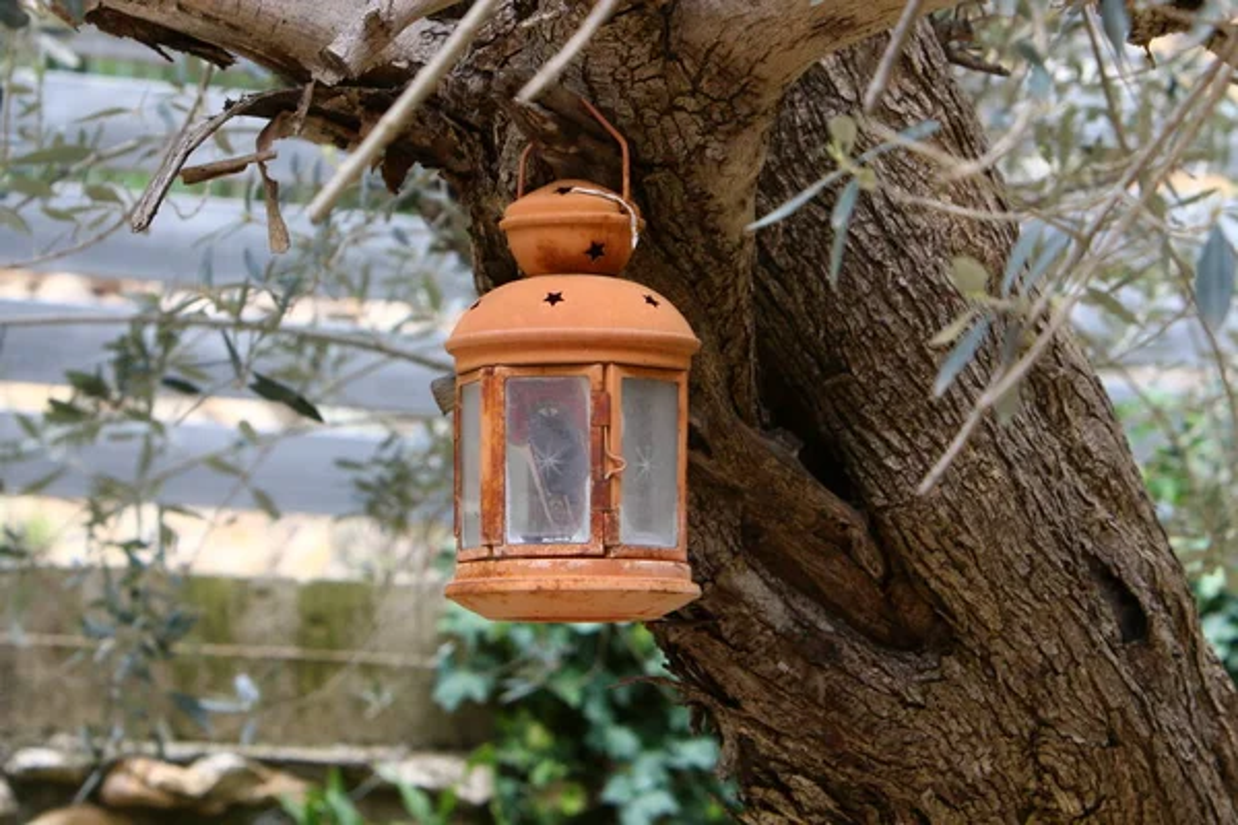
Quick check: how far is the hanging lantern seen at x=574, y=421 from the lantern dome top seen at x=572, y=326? Approximately 1.9 inches.
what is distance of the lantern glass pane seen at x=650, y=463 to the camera Approximately 48.0 inches.
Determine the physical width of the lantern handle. Approximately 2.2 inches.
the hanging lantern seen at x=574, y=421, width Approximately 4.4 inches.
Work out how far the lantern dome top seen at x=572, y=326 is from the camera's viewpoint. Approximately 46.3 inches.
